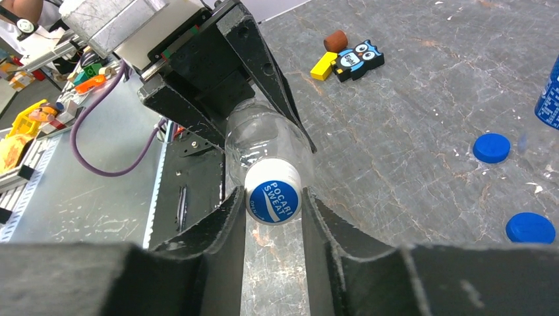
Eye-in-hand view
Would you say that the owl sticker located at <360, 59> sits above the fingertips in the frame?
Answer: Yep.
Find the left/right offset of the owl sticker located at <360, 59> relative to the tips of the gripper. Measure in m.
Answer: That's 0.122 metres right.
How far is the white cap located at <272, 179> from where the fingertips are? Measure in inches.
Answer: My estimate: 0.6 inches.
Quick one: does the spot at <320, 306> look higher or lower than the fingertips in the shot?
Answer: The spot at <320, 306> is lower in the shot.
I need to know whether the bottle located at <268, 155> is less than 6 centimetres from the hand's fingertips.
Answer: yep
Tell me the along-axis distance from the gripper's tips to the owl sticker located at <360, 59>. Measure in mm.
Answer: Approximately 295 millimetres.
